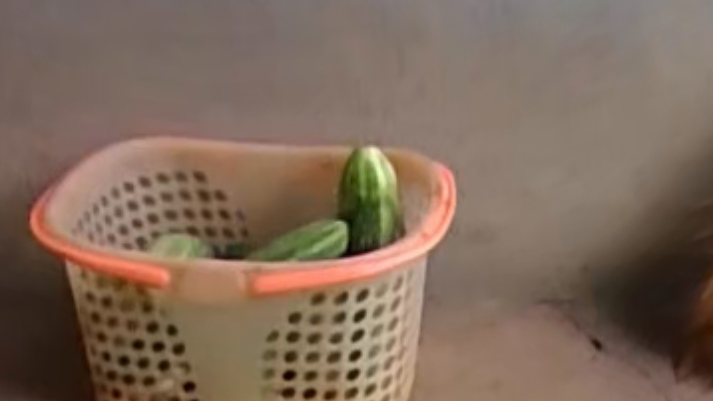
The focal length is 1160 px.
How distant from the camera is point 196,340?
115.0cm

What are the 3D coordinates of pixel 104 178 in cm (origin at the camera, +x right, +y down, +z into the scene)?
(-29.0, -2.5, 136.4)

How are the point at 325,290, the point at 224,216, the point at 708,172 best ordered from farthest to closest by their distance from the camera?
the point at 708,172, the point at 224,216, the point at 325,290

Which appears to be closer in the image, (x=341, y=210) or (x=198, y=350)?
(x=198, y=350)

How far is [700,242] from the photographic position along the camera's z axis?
4.245ft

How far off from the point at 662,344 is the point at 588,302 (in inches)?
4.19

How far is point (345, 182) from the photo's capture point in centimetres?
129.5

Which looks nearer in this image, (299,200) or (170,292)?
(170,292)

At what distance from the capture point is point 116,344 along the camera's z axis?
1.192 metres

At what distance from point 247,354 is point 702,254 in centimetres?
53.0

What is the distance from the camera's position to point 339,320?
1.112 meters

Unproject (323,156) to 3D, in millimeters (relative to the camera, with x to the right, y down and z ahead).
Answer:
(-36, -49, 1299)

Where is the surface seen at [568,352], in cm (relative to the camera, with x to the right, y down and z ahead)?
(25.0, 17.9, 135.5)

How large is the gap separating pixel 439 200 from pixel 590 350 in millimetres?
309

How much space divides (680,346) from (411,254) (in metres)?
0.369

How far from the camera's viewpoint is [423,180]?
1253mm

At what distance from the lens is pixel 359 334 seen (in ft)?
3.683

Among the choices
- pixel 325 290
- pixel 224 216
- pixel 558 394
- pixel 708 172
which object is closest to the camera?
pixel 325 290

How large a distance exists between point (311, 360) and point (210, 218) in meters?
0.318

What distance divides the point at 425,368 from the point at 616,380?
0.719 ft

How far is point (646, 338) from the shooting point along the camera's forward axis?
4.385 ft

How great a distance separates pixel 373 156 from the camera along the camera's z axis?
125.1cm

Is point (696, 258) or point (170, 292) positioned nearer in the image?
point (170, 292)
